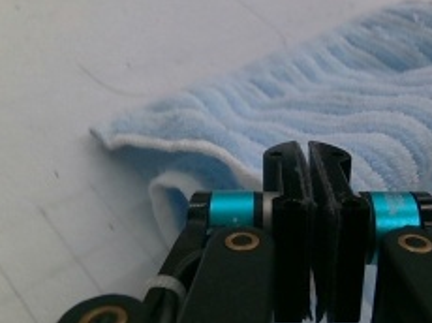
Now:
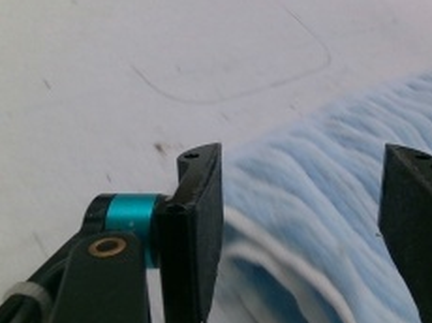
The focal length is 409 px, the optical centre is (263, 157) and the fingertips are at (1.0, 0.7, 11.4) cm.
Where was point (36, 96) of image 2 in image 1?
out of view
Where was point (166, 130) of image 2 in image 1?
[115, 124]
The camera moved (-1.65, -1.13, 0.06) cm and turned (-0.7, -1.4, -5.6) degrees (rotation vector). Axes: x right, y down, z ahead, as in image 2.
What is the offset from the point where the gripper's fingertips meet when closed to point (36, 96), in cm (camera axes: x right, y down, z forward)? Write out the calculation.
In image 1: out of view, so can't triangulate
Depth ≈ 17.3 cm
Right of the camera = (x − centre x) × depth ÷ focal length = (36 − 263) × 17.3 ÷ 409 = -9.6 cm
Down from the camera = (y − centre y) × depth ÷ focal length = (96 − 157) × 17.3 ÷ 409 = -2.6 cm
Offset = (right, down, depth) − fingertips = (-9.6, -2.6, 17.3) − (1.0, 0.7, 11.4) = (-10.6, -3.3, 5.9) cm
Would closing now pinch that exact spot? no
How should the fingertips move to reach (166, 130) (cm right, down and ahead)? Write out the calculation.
In image 1: (115, 124)
Lens distortion: small
Corrected for the turn = (115, 124) rotated by (0.7, 1.4, 5.6) degrees = (130, 106)
Parallax in x = 130 − 166 = -36 px
Pixels from centre = 130 − 263 = -133 px
Depth = (focal length × move right − pixels from centre × move ahead) ÷ parallax = (409 × (-1.65) − (-133) × 0.06) ÷ (-36) = (-674.85 − (-7.98)) ÷ (-36) = -666.87 ÷ (-36) = 18.5 cm
Right of the camera = (x − centre x) × depth ÷ focal length = (166 − 263) × 18.5 ÷ 409 = -4.4 cm
Down from the camera = (y − centre y) × depth ÷ focal length = (130 − 157) × 18.5 ÷ 409 = -1.2 cm
Offset = (right, down, depth) − fingertips = (-4.4, -1.2, 18.5) − (1.0, 0.7, 11.4) = (-5.4, -1.9, 7.1) cm
Would closing now pinch that exact spot? no
